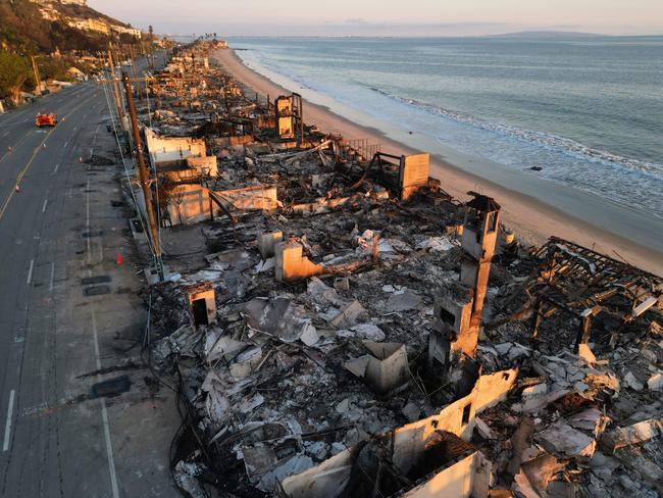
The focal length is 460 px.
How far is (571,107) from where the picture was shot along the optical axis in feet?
213

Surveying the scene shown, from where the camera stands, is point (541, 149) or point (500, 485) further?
point (541, 149)

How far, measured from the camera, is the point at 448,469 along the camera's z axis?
323 inches

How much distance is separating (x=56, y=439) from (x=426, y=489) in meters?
8.64

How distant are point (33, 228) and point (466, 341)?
21.0 meters

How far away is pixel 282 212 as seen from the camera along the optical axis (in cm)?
2466

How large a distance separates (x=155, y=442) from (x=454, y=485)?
6.83 metres

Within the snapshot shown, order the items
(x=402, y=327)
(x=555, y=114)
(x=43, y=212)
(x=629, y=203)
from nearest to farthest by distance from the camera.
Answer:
(x=402, y=327)
(x=43, y=212)
(x=629, y=203)
(x=555, y=114)

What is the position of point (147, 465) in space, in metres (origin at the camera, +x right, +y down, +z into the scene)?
(-4.09, 4.82, 10.26)

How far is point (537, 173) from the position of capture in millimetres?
38000

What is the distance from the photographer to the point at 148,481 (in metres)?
9.90

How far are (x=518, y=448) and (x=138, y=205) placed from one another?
21006 millimetres

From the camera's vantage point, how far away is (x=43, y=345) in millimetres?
14148

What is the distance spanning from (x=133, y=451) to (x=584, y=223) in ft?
88.7

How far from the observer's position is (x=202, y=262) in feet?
64.5

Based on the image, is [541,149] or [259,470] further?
[541,149]

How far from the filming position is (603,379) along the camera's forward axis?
12.4m

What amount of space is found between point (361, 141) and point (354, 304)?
34.0m

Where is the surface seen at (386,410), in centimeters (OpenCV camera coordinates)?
(138, 410, 1169)

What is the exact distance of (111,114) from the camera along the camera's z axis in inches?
2008

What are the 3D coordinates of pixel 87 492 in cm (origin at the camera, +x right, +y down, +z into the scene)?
(-510, 507, 962)

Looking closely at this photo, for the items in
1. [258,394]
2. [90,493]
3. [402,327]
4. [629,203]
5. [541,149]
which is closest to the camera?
[90,493]
